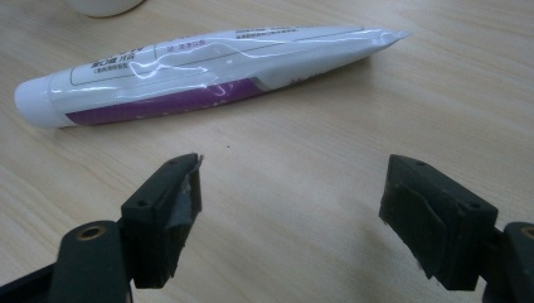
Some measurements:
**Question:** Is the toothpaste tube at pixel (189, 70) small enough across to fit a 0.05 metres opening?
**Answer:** Yes.

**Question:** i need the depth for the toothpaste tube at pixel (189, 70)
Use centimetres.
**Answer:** 14.4 centimetres.

